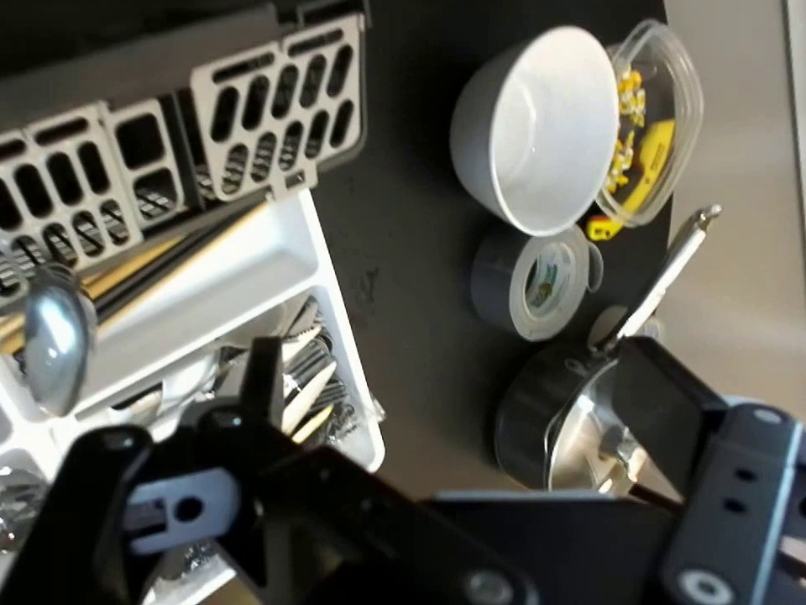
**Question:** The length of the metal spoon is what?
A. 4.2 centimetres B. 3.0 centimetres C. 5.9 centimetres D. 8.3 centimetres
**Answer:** C

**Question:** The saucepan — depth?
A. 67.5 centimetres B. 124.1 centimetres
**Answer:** A

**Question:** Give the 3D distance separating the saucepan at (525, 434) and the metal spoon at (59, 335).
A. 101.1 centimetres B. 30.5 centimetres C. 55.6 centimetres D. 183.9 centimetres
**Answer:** C

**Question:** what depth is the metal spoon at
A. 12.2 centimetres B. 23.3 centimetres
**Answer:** B

